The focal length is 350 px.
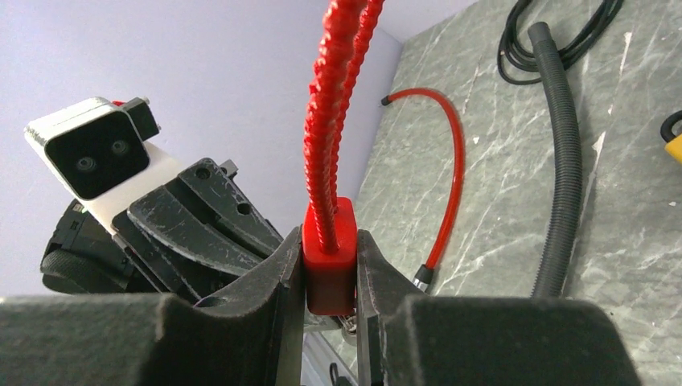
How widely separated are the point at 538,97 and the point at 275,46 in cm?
52.8

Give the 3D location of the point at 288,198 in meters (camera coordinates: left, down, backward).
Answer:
(0.130, 0.015, -0.769)

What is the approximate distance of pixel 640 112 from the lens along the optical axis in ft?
1.100

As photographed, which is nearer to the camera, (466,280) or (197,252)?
(197,252)

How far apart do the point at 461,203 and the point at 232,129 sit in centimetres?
47.2

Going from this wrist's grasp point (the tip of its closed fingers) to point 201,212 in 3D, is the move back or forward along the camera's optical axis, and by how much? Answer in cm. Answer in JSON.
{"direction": "forward", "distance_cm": 3.8}

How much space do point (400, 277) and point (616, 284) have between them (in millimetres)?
322

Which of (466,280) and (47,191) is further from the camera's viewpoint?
(47,191)

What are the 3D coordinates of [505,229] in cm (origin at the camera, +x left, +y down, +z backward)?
(-19.6, 4.7, -43.1)

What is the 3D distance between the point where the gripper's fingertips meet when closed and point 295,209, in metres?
0.637

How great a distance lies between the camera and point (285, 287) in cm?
9.0

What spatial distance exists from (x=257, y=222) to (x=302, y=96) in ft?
2.056

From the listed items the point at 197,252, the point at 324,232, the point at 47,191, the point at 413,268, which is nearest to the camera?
the point at 324,232

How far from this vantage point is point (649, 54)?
34.4cm

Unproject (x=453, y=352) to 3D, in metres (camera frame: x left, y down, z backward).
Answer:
(-0.009, 0.014, -0.031)

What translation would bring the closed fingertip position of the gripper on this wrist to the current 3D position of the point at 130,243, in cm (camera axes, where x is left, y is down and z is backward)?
(10.7, 0.8, -3.1)

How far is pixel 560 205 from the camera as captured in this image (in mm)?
354

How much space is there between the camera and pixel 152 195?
18.2 cm

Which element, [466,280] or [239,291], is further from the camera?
[466,280]

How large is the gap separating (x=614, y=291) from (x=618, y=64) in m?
0.237

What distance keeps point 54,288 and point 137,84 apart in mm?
505

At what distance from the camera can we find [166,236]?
174 millimetres

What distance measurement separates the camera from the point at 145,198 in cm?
18.0

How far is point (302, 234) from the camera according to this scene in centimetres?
12.1

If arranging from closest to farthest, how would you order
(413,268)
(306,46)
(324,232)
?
(324,232) < (413,268) < (306,46)

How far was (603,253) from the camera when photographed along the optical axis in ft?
1.073

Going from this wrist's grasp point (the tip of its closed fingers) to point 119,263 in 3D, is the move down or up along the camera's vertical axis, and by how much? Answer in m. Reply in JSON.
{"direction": "down", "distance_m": 0.030}
